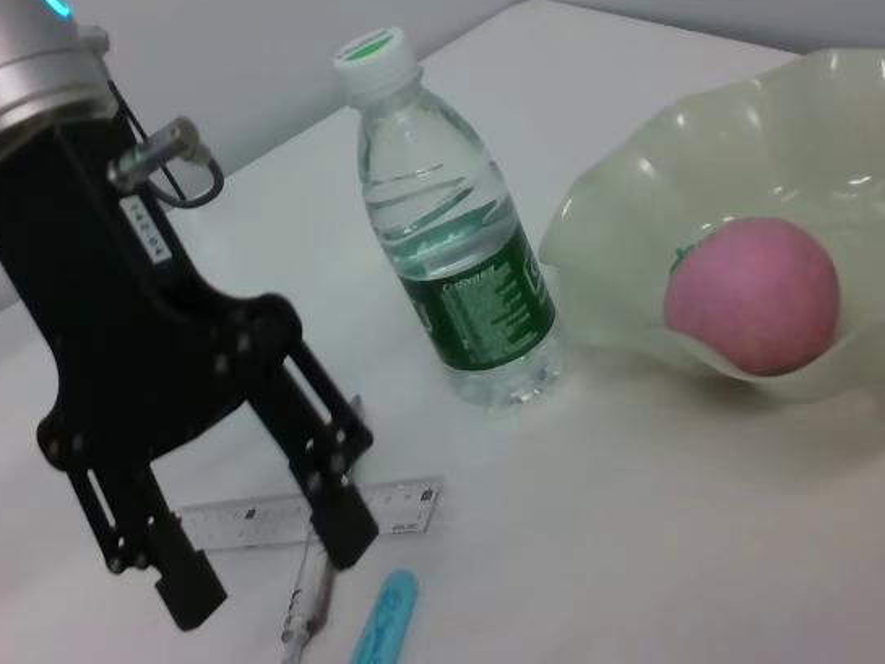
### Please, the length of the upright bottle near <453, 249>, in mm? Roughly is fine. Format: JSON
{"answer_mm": 179}

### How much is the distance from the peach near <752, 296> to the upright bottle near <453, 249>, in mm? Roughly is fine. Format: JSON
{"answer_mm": 116}

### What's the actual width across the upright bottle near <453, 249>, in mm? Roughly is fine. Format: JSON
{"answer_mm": 59}

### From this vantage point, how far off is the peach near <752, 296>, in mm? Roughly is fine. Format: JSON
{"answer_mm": 373}

